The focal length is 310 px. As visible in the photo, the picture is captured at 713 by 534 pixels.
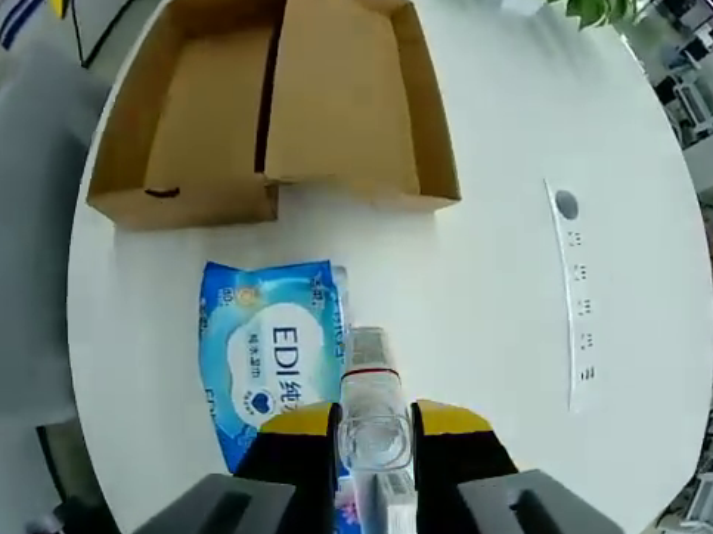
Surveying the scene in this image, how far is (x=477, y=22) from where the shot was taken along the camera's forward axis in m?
0.367

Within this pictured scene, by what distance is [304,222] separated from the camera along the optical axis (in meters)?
0.277

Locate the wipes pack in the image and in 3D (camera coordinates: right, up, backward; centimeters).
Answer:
[267, 362], at (-6.6, -7.0, -21.7)

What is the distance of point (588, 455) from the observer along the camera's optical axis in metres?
0.265

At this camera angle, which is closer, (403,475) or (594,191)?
(403,475)

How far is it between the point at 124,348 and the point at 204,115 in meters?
0.256

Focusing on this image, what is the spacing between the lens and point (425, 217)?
29.1cm

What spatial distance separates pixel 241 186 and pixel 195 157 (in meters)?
0.133

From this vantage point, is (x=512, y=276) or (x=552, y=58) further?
(x=552, y=58)

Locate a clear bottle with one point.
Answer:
(375, 419)

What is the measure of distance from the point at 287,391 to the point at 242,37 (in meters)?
0.416

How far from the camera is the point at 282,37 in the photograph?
21.2 centimetres

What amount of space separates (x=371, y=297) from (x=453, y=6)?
500mm

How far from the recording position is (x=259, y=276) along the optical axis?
0.735 ft

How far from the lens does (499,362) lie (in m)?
0.274

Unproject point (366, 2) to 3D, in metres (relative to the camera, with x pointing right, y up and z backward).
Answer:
(0.006, 0.338, -0.290)

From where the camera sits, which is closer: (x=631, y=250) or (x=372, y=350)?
(x=372, y=350)

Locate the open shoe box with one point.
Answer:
(272,89)

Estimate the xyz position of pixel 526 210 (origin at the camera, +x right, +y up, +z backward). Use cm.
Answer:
(18.9, 6.4, -30.7)

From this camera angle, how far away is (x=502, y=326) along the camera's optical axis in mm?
281
